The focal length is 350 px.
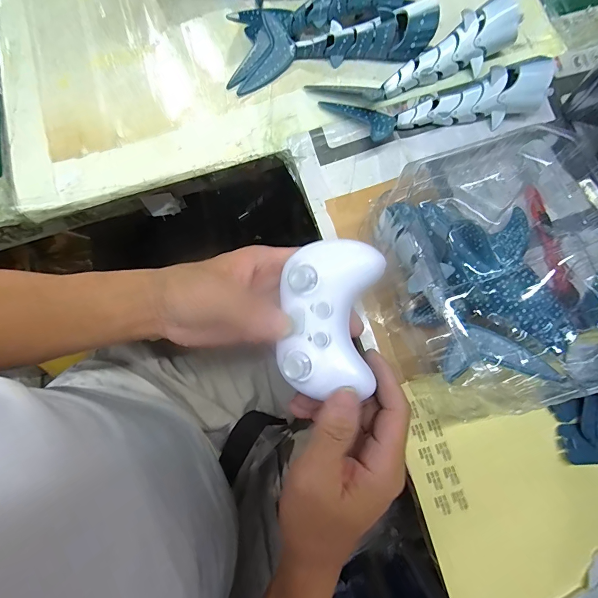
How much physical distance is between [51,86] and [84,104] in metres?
0.049

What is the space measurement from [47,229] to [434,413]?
1.475 feet

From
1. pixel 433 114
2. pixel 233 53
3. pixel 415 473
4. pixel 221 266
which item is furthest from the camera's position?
pixel 233 53

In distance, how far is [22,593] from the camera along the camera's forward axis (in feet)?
0.483

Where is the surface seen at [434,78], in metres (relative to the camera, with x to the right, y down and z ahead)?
(0.143, -0.232, 0.372)

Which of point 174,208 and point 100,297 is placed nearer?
point 100,297

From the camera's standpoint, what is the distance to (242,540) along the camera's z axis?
391 mm

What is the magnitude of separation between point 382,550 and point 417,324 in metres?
0.939

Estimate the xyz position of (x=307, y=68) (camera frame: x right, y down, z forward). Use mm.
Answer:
(10, -253, 389)

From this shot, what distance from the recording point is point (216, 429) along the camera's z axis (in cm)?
42.6

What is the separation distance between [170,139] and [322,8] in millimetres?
211

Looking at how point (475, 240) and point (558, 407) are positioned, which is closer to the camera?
point (475, 240)

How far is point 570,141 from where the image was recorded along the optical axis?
373 mm

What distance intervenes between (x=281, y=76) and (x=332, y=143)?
0.097 m

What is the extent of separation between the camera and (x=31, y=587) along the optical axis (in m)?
0.151

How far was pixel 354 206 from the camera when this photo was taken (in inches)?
14.26

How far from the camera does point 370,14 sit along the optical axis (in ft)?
1.219

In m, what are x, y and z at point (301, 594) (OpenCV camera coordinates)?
(0.001, 0.193, 0.231)

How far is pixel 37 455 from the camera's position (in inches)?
7.50

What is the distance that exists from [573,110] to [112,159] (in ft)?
1.585

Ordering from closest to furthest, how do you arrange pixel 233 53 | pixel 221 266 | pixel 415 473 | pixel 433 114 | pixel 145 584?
pixel 145 584 < pixel 221 266 < pixel 415 473 < pixel 433 114 < pixel 233 53

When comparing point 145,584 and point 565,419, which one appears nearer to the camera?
point 145,584

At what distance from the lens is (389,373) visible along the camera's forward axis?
0.246 meters
